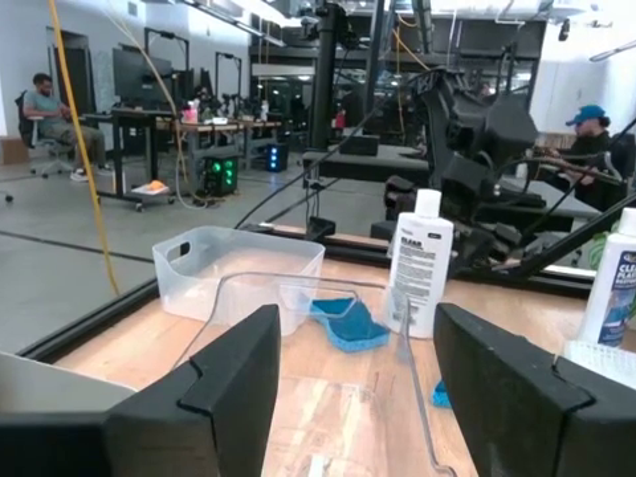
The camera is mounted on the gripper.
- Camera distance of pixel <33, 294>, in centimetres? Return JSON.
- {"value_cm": 233.4}
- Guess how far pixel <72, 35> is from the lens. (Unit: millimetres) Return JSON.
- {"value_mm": 4435}
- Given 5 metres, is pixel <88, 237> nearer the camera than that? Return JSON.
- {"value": true}
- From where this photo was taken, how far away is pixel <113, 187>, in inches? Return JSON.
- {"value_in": 178.4}
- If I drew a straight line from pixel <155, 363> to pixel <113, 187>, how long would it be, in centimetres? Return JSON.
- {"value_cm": 461.4}
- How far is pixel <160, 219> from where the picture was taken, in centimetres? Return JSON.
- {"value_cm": 394.3}
